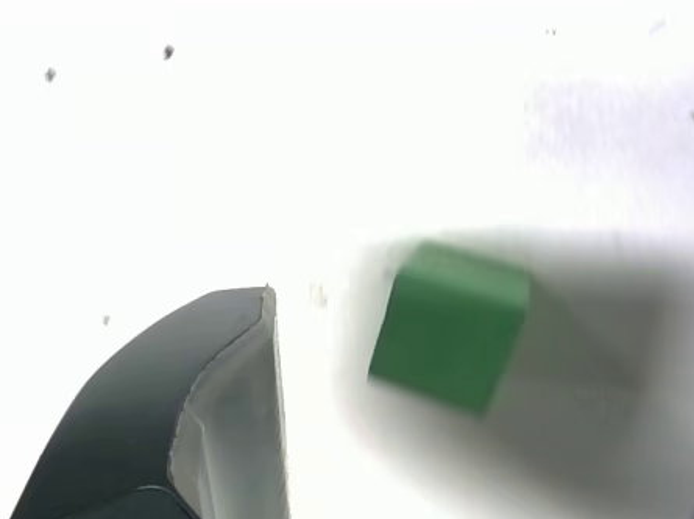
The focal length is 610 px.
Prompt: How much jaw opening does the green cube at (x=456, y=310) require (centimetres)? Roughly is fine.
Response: ~4 centimetres.

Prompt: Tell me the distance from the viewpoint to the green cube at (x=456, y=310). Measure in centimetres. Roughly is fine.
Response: ~19 centimetres.

